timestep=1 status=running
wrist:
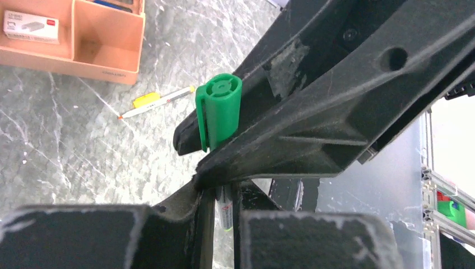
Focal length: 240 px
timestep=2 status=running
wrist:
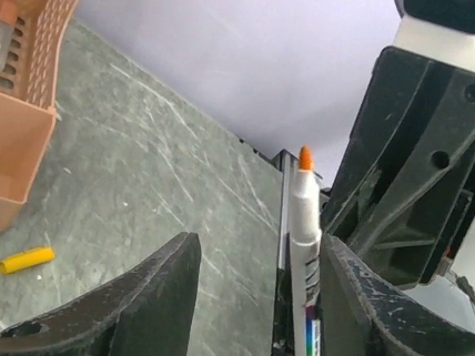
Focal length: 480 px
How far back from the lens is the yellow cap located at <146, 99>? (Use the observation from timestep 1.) 38.7 cm
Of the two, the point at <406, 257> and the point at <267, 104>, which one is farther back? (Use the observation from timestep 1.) the point at <406, 257>
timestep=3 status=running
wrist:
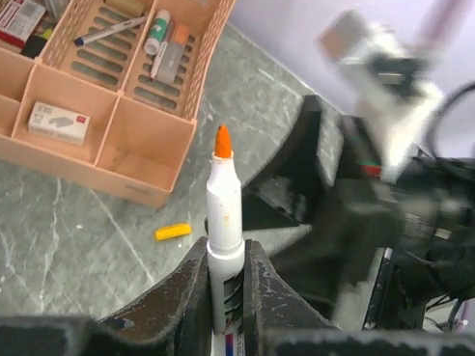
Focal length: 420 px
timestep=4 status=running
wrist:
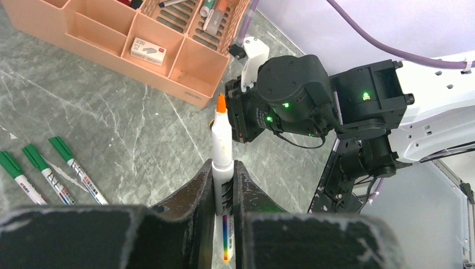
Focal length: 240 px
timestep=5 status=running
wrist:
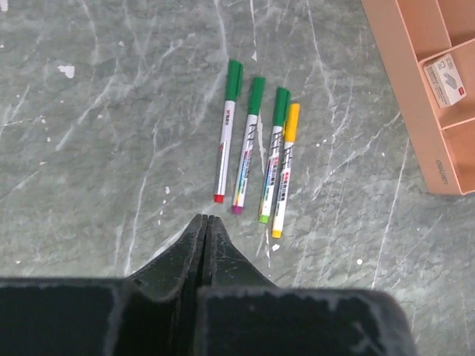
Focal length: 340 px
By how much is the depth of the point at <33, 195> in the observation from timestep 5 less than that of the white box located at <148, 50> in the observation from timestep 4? 14.2 cm
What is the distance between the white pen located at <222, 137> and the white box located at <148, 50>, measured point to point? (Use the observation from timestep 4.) 37.9 cm
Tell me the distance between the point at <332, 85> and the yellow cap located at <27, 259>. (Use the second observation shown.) 52.7 cm
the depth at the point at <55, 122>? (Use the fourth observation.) 35.1 cm
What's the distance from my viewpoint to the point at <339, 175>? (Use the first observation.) 55.3 cm
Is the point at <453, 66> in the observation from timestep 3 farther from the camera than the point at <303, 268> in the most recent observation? yep
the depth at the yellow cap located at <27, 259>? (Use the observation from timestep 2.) 40.2 cm
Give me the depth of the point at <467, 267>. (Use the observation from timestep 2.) 118.1 cm
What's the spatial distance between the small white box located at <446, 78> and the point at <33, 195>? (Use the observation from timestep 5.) 44.5 cm
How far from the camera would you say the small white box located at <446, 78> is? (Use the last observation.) 39.2 cm
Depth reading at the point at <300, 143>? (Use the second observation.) 83.2 cm
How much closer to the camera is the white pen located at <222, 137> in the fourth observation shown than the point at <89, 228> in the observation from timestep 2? 37.6 cm
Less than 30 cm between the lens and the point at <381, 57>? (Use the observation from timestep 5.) nope
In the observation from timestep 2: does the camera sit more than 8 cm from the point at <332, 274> yep
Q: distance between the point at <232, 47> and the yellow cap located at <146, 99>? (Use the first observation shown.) 22.0 cm
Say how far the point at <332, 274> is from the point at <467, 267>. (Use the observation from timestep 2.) 123.8 cm
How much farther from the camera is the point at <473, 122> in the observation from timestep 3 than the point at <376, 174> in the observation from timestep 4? 21.5 cm
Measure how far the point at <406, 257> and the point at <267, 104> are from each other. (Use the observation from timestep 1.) 69.5 cm
